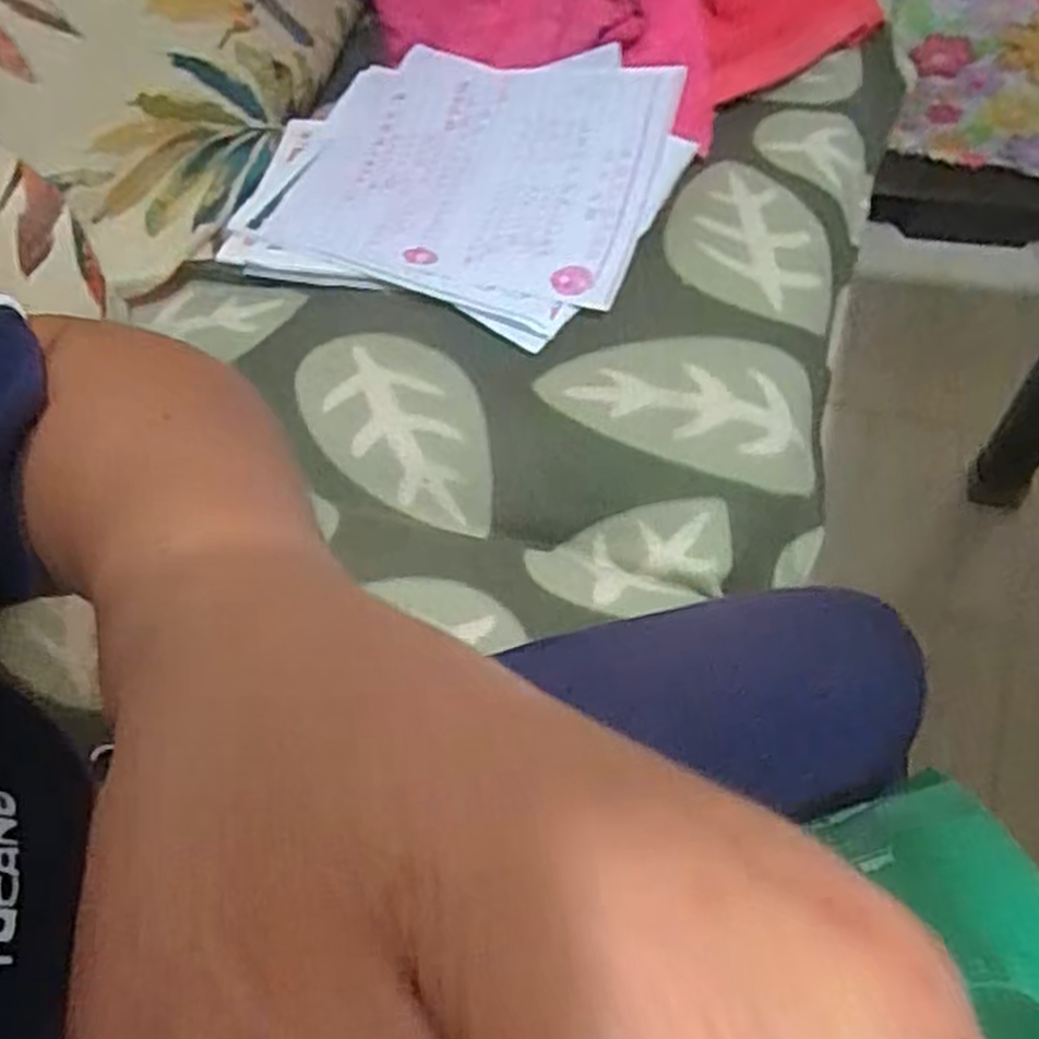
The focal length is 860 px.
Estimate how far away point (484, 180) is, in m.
0.668
